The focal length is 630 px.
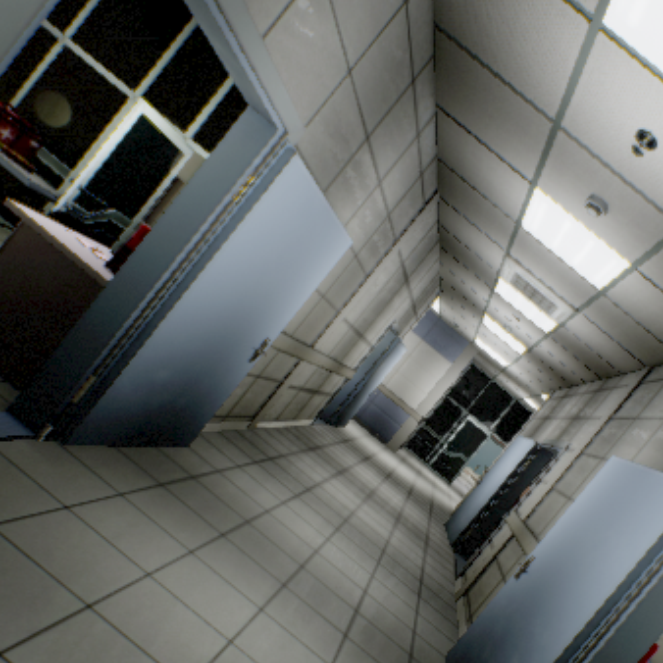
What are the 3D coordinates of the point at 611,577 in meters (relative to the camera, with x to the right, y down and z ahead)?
(1.54, 1.36, 3.12)

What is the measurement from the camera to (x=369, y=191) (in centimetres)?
527

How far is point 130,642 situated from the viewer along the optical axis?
245 centimetres

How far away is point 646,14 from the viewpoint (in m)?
2.69

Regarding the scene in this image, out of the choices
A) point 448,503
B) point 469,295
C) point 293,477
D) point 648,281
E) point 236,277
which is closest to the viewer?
point 236,277

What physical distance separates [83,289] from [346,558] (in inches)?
114

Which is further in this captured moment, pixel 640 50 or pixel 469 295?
pixel 469 295

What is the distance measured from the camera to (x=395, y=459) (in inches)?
555

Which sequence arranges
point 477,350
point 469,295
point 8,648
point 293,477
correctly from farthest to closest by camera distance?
point 477,350, point 469,295, point 293,477, point 8,648

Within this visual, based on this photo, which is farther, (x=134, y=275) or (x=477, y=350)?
(x=477, y=350)

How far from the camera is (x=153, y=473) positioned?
4164 millimetres

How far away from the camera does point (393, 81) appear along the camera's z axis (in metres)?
4.28

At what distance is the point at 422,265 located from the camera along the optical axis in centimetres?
913

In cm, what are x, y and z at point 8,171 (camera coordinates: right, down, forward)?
(-287, -137, 663)

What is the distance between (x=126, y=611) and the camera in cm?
262

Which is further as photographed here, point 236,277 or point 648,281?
point 648,281

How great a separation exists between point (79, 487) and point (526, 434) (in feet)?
30.4

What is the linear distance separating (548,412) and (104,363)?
884cm

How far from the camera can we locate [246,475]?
17.8 ft

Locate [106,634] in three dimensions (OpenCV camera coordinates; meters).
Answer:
(-0.85, 1.17, 2.41)

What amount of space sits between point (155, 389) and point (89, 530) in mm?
1146

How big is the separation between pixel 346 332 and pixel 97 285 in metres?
4.37

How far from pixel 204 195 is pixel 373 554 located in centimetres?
378
